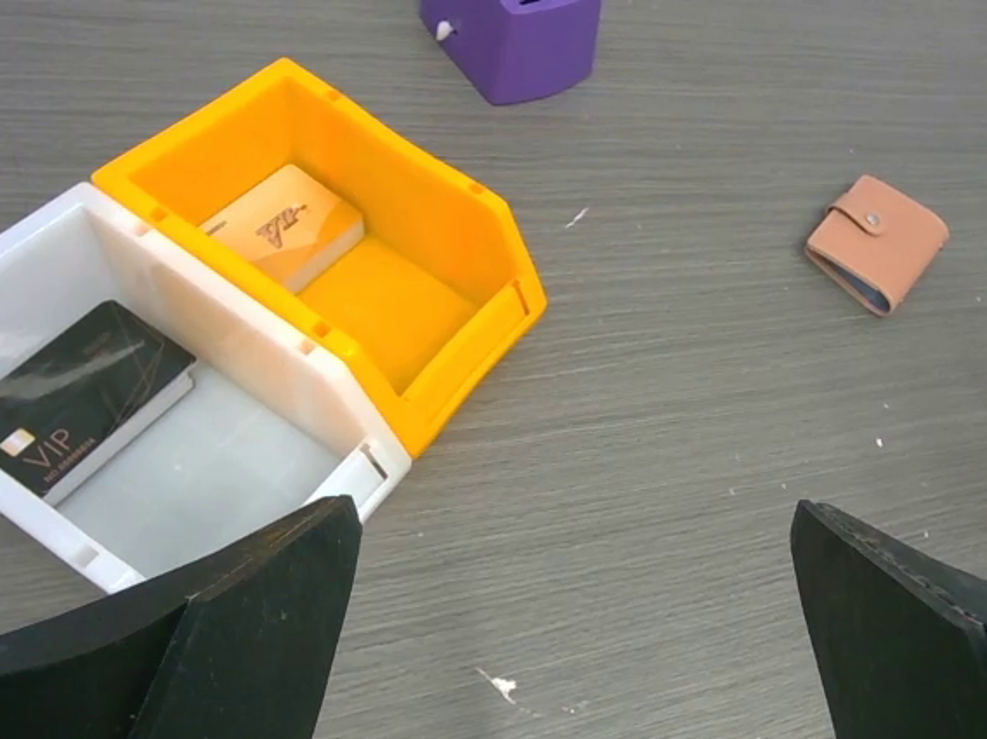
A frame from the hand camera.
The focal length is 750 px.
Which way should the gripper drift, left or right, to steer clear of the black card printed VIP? right
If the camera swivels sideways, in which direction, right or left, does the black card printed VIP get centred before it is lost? left
